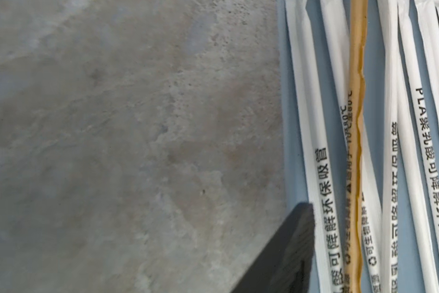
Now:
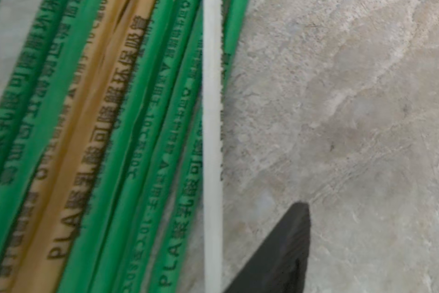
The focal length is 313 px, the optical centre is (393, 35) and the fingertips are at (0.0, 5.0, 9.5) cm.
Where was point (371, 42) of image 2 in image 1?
out of view
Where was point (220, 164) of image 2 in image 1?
out of view
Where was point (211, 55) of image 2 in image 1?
out of view
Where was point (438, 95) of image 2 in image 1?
[155, 50]
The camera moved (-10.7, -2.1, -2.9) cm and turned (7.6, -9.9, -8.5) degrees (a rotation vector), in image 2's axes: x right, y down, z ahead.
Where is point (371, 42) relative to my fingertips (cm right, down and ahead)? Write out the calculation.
Match in image 1: out of view, so can't triangulate
Estimated depth ≈ 17.7 cm
Right of the camera = (x − centre x) × depth / focal length = (371 − 393) × 17.7 / 313 = -1.2 cm
Down from the camera = (y − centre y) × depth / focal length = (42 − 35) × 17.7 / 313 = 0.4 cm
From the fingertips = (right, down, depth) − fingertips = (-1.2, 0.4, 17.7) − (0.0, 5.0, 9.5) = (-1.2, -4.6, 8.2) cm
If I closed now, would that point be between the fingertips? no
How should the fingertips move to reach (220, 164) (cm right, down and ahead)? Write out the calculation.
Match in image 1: out of view, so can't triangulate
Estimated depth ≈ 13.7 cm
Right of the camera ≈ -7.5 cm
Down from the camera ≈ 5.3 cm
From the fingertips = (right, down, depth) − fingertips = (-7.5, 5.3, 13.7) − (0.0, 5.0, 9.5) = (-7.5, 0.3, 4.2) cm
If I closed now, would that point be between the fingertips? no
